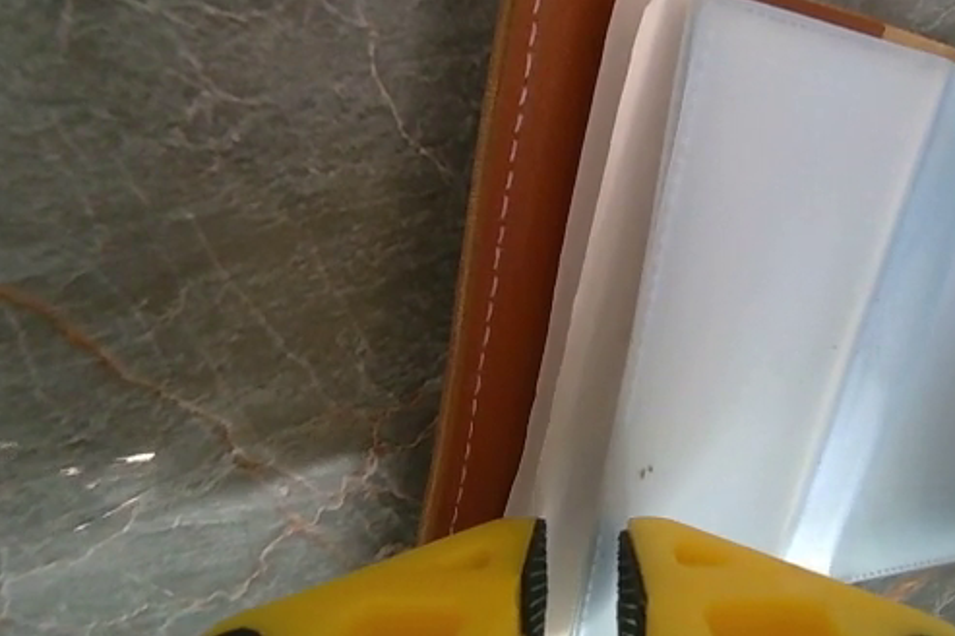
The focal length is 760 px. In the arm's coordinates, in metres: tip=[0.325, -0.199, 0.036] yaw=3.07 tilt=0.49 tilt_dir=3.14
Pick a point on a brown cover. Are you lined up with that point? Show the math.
Brown cover: at (535, 190)
Going straight down, the gripper lands at: (570, 536)
Offset right in the picture ≈ 0.003 m
Offset up in the picture ≈ 0.042 m
Picture right, in the arm's axes = (cos(yaw), sin(yaw)) = (cos(3.07), sin(3.07)) = (-0.997, 0.072)
Picture up, in the arm's axes = (-sin(yaw), cos(yaw)) = (-0.072, -0.997)
Move = offset right · picture right + offset up · picture up = 0.003 · (-0.997, 0.072) + 0.042 · (-0.072, -0.997) = (-0.006, -0.042) m
New position = tip + move = (0.325, -0.199) + (-0.006, -0.042) = (0.319, -0.241) m
Length of the move = √((-0.006)² + (-0.042)²) = 0.042 m
Lined up (within 0.02 m)? 0.042 ≥ 0.02, so no
